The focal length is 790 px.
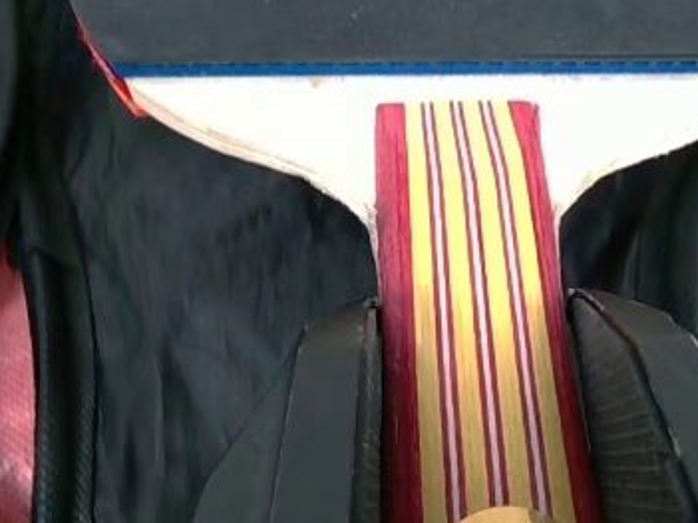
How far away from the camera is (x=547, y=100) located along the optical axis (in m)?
0.117

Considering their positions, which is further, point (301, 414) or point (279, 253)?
point (279, 253)

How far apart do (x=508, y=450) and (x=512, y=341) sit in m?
0.013

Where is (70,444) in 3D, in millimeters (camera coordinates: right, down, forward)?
(-50, 33, 146)

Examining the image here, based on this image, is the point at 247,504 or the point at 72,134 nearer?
the point at 247,504

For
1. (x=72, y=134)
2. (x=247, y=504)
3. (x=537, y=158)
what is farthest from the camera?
(x=72, y=134)

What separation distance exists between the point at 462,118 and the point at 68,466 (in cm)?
9.3

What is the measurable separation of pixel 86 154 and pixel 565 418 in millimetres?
116

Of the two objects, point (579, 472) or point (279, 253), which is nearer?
point (579, 472)

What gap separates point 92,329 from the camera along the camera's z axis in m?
0.153

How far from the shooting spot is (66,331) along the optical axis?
0.500ft

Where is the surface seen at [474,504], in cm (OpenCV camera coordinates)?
(1.3, 2.5, 8.1)

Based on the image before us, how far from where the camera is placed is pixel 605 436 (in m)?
0.080

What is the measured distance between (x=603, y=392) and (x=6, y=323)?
0.119 metres

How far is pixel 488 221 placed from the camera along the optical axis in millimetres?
102

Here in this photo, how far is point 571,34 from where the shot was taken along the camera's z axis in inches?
4.77

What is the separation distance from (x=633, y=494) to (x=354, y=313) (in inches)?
1.39

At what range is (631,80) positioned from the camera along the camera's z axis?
0.119 metres

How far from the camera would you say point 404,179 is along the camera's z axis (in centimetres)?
10.6

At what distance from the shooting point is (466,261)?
9.8cm

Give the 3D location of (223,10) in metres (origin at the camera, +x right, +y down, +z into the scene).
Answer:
(-0.019, -0.039, 0.123)

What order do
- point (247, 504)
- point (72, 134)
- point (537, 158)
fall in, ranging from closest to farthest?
point (247, 504) → point (537, 158) → point (72, 134)

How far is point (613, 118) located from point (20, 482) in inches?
4.73
